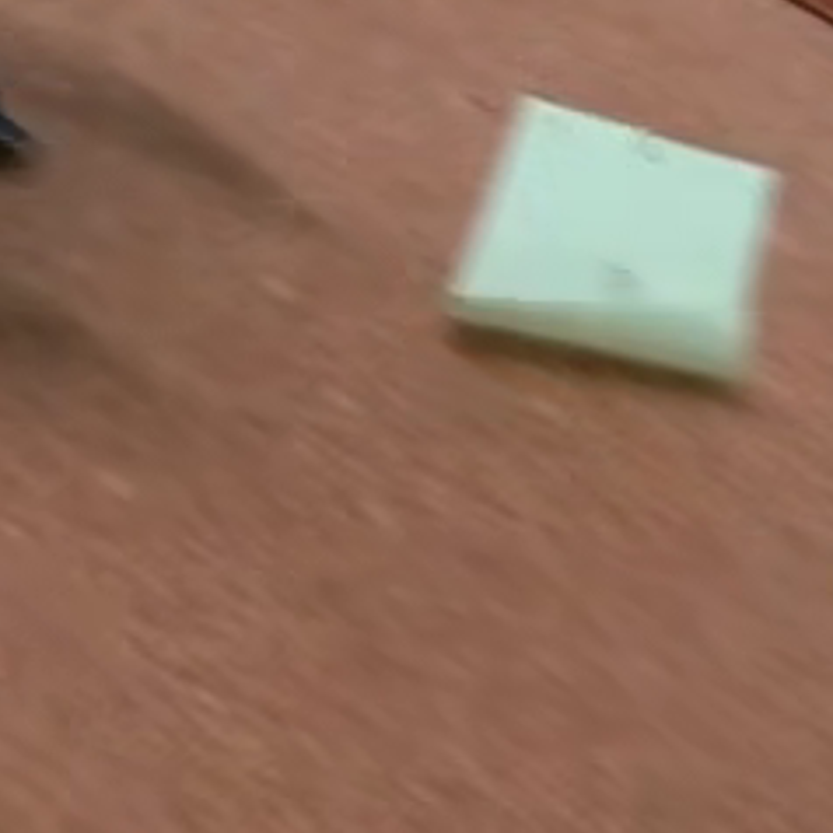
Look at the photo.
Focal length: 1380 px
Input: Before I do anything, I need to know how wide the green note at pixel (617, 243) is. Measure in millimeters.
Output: 52 mm
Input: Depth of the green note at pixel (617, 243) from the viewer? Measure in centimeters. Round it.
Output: 25 cm
